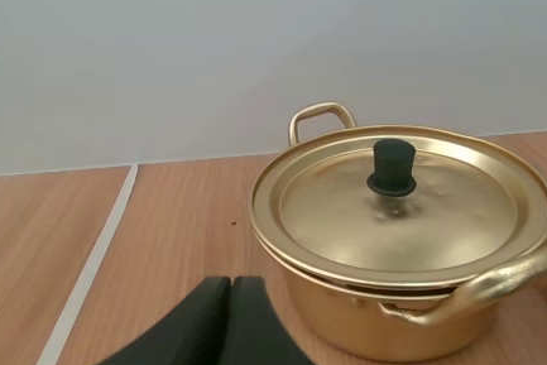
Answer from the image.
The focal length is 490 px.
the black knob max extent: 0.031 m.
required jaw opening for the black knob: 0.021 m.
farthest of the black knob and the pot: The black knob.
